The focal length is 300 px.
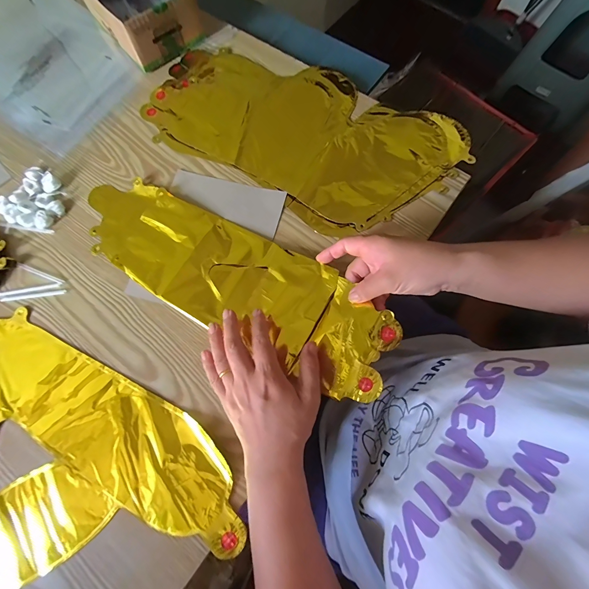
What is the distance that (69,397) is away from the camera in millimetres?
347

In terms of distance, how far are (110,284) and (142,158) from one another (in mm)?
199

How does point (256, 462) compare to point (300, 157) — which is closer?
point (256, 462)

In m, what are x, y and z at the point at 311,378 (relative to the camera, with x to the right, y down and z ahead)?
(0.017, 0.083, 0.294)

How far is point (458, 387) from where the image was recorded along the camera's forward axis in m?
0.26

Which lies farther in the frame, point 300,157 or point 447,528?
point 300,157

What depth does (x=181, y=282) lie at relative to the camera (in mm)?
381

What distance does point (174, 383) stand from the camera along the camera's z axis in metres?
0.35

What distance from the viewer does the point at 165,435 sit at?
1.084 ft

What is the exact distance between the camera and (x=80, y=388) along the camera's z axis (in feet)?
1.15

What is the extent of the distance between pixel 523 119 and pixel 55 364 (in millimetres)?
2212

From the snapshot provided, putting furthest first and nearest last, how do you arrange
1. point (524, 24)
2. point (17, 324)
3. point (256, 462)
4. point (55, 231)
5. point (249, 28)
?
point (524, 24) → point (249, 28) → point (55, 231) → point (17, 324) → point (256, 462)

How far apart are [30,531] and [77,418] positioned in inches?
4.35

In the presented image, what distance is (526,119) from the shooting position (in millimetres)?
1582

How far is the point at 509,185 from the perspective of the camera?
4.728 feet

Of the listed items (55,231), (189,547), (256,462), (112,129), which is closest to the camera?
(256,462)

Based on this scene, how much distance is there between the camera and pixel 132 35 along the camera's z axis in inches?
17.39

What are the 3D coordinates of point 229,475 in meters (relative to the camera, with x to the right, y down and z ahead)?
(-0.068, 0.188, 0.310)

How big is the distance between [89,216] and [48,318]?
0.15 meters

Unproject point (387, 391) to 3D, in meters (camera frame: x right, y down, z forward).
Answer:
(0.119, 0.125, 0.381)

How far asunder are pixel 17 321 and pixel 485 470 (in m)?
0.51

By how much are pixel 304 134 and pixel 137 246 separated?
29.1 cm

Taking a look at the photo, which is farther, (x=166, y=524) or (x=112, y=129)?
(x=112, y=129)
